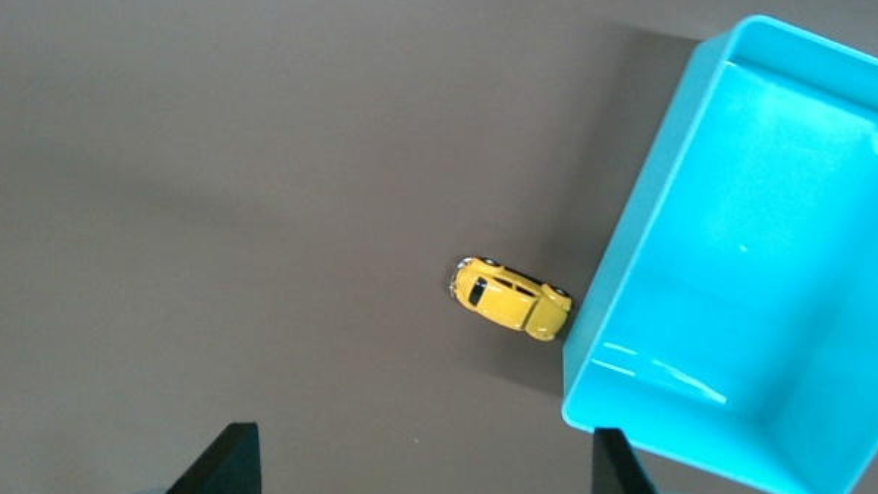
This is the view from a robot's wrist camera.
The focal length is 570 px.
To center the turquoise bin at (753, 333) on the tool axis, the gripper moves 27.6 centimeters to the right and 7.3 centimeters down.
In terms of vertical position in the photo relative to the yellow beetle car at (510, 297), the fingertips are further down.
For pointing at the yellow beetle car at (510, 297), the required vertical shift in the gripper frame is down.
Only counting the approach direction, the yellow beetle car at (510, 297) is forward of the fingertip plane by 32.0 centimeters.
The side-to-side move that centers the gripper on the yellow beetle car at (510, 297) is 4.9 centimeters to the right.
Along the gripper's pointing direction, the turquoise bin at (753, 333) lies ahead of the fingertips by 34.7 centimeters.
